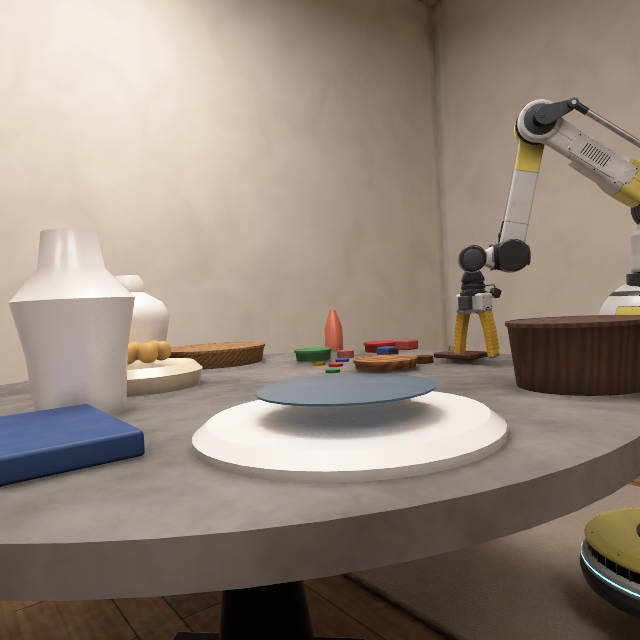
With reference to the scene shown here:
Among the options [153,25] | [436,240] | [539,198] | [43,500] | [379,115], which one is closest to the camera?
[43,500]

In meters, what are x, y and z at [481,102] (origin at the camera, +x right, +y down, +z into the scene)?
(1.209, -1.629, 3.953)

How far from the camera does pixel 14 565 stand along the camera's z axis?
1.496ft

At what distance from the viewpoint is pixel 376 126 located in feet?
12.793

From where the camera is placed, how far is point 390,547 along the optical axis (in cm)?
48.2

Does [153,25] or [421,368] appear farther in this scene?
[153,25]

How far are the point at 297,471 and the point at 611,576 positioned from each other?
3.787ft

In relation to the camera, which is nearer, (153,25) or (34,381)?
(34,381)

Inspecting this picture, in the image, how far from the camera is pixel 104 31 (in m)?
2.751

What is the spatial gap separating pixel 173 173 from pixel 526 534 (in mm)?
2484

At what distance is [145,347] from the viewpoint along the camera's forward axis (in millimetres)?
1278

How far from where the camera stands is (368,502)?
498mm

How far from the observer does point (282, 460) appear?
0.573m

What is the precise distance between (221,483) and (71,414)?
388 mm

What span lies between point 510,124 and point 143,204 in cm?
260.8

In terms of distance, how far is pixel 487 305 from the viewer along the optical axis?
138.7 centimetres

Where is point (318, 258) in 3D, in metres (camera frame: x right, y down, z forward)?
(-0.010, -0.416, 3.569)

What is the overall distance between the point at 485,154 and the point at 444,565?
3.112 meters

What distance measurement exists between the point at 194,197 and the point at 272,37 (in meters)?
1.218

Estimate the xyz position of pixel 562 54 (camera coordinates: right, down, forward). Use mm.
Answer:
(1582, -1732, 3443)

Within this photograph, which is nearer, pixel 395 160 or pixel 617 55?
pixel 617 55

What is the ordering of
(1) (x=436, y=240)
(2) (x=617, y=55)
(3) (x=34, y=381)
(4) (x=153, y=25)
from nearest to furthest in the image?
(3) (x=34, y=381) → (4) (x=153, y=25) → (2) (x=617, y=55) → (1) (x=436, y=240)

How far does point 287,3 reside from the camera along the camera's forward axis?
3.437 meters
